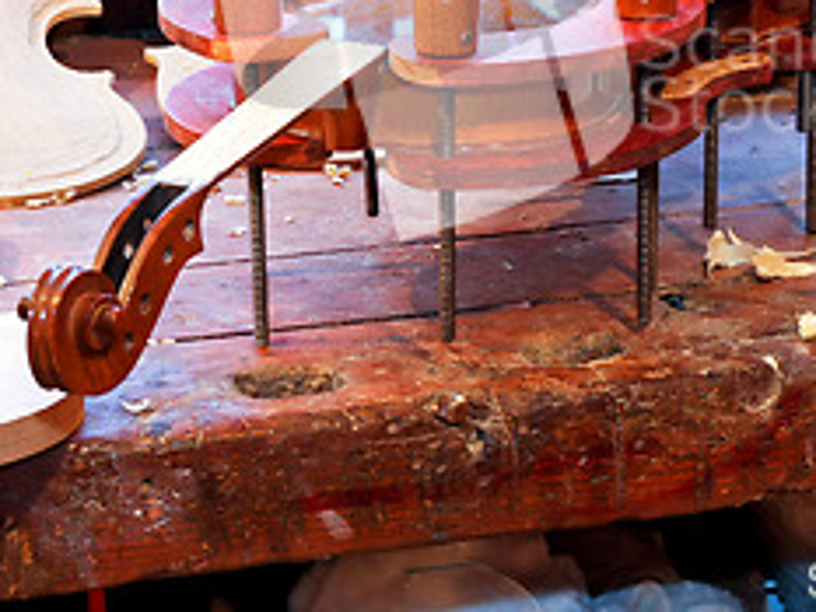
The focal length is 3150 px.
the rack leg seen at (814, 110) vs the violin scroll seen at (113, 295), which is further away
the rack leg
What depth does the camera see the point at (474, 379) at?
131 cm
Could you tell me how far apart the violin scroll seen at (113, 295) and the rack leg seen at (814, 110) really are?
36 cm
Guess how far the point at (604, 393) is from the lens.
130 cm
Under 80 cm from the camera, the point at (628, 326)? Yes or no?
no
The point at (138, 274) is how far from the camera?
121 cm
